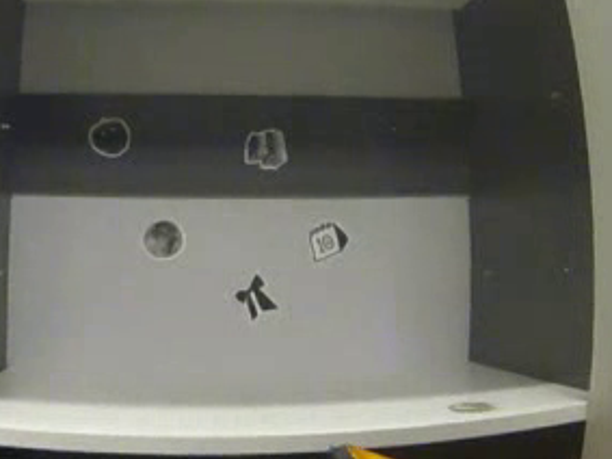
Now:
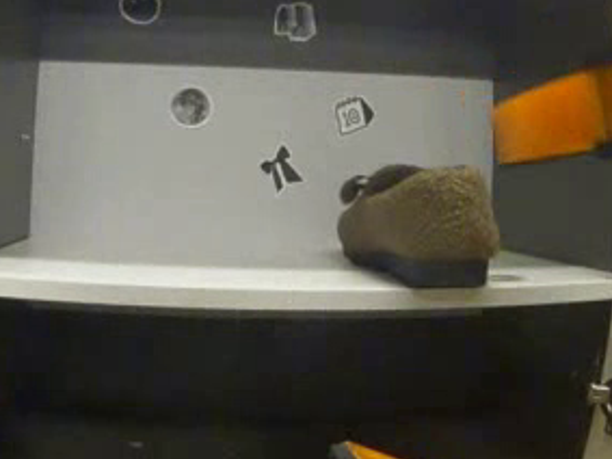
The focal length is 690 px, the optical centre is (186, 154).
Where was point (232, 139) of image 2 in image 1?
[205, 271]
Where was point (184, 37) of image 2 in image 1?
[155, 169]
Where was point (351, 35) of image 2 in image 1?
[323, 160]
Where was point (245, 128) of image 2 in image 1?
[218, 259]
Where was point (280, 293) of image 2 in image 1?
[250, 431]
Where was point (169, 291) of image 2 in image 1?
[134, 436]
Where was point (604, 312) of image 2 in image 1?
[575, 435]
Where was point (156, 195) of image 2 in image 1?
[129, 323]
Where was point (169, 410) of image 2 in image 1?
out of view
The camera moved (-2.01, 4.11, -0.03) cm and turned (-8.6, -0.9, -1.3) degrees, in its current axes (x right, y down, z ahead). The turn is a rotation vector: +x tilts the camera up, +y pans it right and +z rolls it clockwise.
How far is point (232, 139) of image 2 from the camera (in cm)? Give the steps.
Same point in image 1: (205, 271)
Lens distortion: too large to triangulate
Depth by eye ≈ 69.5 cm
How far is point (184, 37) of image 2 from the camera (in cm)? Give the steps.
Same point in image 1: (155, 169)
Lens distortion: too large to triangulate
Depth by eye ≈ 70.5 cm
